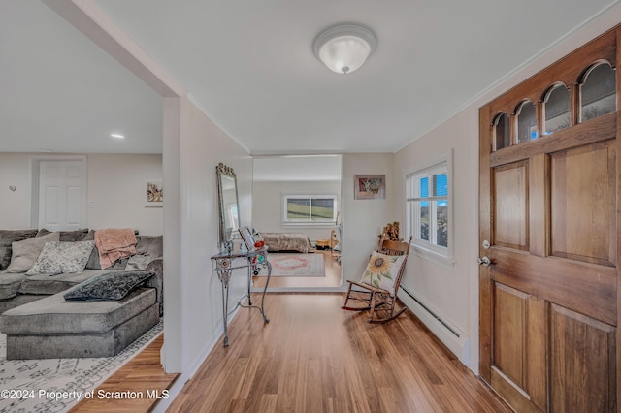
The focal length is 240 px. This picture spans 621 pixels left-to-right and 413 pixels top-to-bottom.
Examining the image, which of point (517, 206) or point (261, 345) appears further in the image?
point (261, 345)

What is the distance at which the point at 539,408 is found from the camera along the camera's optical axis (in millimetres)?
1374

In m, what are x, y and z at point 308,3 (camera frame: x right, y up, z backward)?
(-0.01, 0.87, -1.02)

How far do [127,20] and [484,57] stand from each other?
190 centimetres

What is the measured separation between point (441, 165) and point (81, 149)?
16.3 ft

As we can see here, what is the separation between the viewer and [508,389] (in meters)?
1.59

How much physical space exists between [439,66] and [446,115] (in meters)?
0.97

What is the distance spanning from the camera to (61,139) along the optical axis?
3113mm

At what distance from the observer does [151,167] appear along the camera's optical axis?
12.6ft

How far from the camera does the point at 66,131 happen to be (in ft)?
9.29

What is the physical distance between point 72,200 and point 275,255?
4.29m

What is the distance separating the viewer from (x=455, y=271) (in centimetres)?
226

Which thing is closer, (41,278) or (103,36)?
(103,36)

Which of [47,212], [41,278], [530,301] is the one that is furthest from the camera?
[47,212]

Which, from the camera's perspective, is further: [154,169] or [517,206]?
[154,169]

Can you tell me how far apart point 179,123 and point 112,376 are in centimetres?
192

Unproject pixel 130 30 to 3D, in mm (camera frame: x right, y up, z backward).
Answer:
(-887, 868, -1183)

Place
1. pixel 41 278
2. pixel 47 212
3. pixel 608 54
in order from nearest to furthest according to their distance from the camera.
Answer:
pixel 608 54
pixel 41 278
pixel 47 212

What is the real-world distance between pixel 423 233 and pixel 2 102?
450 cm

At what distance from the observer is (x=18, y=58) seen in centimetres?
146

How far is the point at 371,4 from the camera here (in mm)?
1029

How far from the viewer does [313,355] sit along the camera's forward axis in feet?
7.00

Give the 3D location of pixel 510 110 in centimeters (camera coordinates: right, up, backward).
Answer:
(134, 65, -161)
